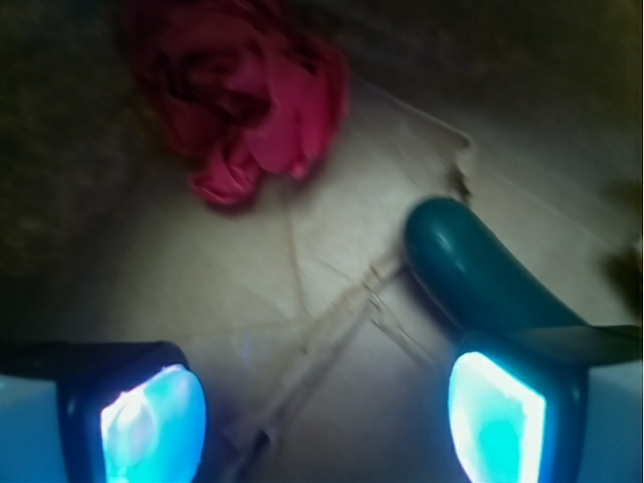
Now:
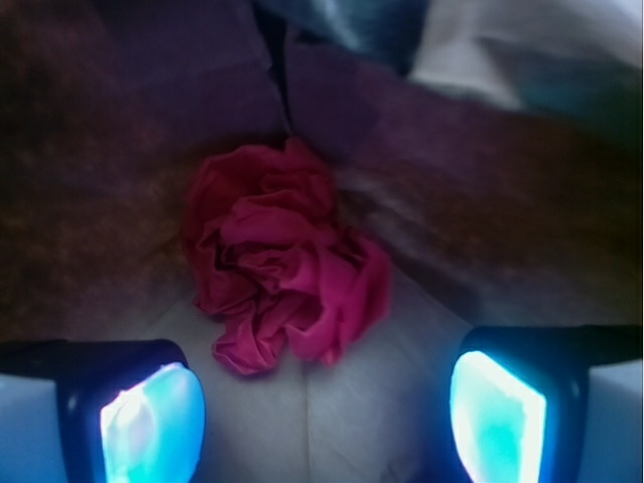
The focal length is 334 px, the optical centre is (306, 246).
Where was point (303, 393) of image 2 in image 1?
[285, 217]
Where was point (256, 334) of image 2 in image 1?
[227, 162]
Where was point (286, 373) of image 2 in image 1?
[267, 203]
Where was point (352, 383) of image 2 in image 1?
[331, 201]
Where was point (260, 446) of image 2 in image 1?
[253, 268]
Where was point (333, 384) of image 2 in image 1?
[313, 205]
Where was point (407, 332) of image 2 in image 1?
[380, 146]
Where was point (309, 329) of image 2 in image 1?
[269, 136]
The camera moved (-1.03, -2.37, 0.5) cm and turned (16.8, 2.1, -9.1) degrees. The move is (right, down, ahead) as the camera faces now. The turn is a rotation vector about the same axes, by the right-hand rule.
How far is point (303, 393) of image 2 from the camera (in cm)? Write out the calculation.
Match in image 1: (285, 217)
Lens distortion: small
Corrected for the turn = (285, 217) rotated by (-16.8, -2.1, 9.1) degrees = (269, 312)
Shift in y = 312 - 393 = -81 px
Pixels from centre = 312 - 246 = 66 px
Depth = (focal length * move down - pixels from centre * move ahead) / shift = (334 * (-2.37) - 66 * 0.5) / (-81) = (-791.58 - 33) / (-81) = -824.58 / (-81) = 10.2 cm
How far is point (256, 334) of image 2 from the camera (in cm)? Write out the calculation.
Match in image 1: (227, 162)
Lens distortion: small
Corrected for the turn = (227, 162) rotated by (-16.8, -2.1, 9.1) degrees = (223, 249)
Shift in y = 249 - 334 = -85 px
Pixels from centre = 249 - 246 = 3 px
Depth = (focal length * move down - pixels from centre * move ahead) / shift = (334 * (-2.37) - 3 * 0.5) / (-85) = (-791.58 - 1.5) / (-85) = -793.08 / (-85) = 9.3 cm
